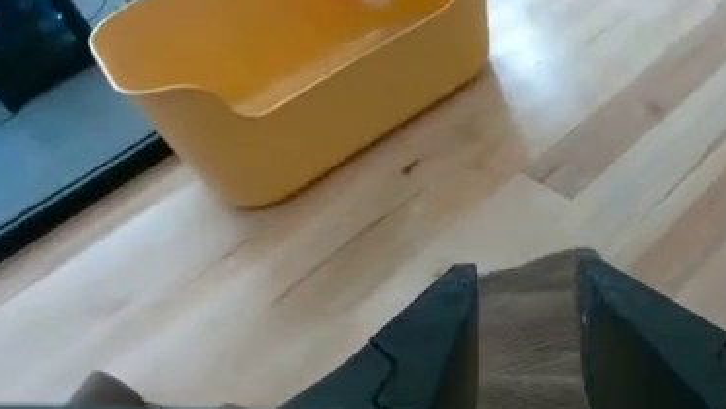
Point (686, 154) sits 35.6 centimetres from the camera.
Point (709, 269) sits 29.7 centimetres from the camera.
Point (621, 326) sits 7.6 centimetres from the camera.
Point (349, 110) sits 43.7 centimetres from the camera.
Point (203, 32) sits 53.6 centimetres from the camera.
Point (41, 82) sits 299.1 centimetres from the camera.
